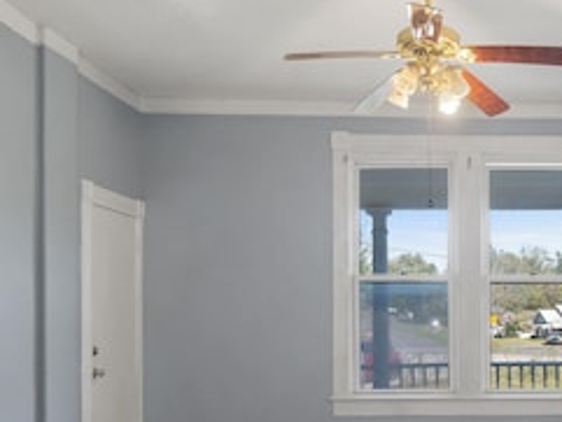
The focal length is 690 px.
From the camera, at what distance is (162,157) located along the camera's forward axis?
5623mm

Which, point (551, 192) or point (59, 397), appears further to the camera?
point (551, 192)

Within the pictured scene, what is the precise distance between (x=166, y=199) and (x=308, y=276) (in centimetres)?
120

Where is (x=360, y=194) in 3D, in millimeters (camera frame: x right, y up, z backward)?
(635, 117, -5431)

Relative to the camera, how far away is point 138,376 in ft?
17.6

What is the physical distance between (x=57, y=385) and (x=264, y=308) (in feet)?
5.35

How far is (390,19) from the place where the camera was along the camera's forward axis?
12.5ft

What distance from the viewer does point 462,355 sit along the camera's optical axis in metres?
5.03

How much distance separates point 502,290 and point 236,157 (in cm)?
226

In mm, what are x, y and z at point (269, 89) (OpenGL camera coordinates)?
(-33, 829, -5209)

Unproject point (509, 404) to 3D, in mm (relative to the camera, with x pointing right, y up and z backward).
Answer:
(1715, -1460, -4873)

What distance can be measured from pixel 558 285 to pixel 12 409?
3.69 metres

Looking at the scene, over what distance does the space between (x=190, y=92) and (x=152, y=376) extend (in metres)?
2.10

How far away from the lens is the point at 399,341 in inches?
205

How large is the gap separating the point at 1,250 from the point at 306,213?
2.17 meters

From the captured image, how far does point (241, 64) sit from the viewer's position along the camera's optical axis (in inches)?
186

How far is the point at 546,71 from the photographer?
4.37 m

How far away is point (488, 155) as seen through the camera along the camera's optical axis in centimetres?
519

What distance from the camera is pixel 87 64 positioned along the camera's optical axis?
493 centimetres
